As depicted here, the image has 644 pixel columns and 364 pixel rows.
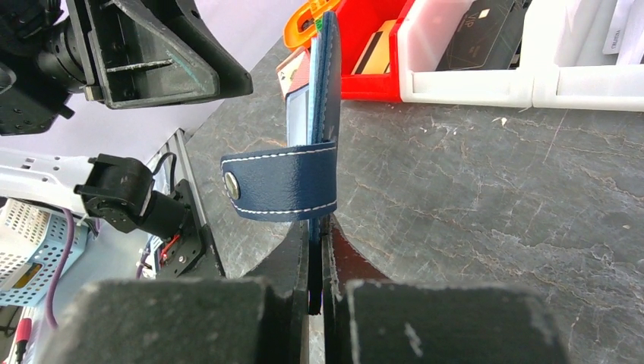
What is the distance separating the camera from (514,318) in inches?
1.24

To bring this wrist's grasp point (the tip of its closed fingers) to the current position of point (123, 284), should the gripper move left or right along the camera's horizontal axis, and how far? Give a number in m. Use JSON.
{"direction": "left", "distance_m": 0.019}

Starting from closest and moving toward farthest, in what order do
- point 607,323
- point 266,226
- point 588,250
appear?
point 607,323 → point 588,250 → point 266,226

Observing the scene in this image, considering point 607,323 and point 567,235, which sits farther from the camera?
point 567,235

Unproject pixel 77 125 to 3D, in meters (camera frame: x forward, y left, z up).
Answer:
(0.662, 0.495, 0.117)

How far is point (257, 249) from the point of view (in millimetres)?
401

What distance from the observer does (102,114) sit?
676 millimetres

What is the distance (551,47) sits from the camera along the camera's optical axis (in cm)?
22.8

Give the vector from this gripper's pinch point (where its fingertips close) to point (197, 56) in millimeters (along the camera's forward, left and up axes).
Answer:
(44, 72, 92)

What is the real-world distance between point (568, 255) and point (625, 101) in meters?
0.107

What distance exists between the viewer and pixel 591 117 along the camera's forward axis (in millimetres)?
249

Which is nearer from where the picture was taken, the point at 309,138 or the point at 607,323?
the point at 309,138

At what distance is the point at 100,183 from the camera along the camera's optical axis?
41.7cm

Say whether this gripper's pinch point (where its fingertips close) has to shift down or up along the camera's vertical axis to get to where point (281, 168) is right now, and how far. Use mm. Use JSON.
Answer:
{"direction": "up", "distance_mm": 21}

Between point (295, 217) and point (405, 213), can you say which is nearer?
point (295, 217)

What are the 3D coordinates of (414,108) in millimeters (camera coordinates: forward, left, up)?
(361, -103, 83)

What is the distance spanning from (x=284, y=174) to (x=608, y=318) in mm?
221

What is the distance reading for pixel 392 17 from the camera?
44.7 cm

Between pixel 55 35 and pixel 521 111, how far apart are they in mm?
384

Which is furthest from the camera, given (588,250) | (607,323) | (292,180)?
(588,250)

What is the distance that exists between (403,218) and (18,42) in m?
0.344

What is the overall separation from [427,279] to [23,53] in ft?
1.217

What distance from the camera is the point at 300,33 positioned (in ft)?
1.834

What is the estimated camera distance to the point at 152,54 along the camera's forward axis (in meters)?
0.206

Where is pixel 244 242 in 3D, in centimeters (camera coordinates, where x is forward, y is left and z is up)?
(42.1, 9.8, -7.6)

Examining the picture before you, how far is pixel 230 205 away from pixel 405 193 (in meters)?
0.271

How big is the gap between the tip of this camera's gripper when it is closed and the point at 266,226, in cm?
27.2
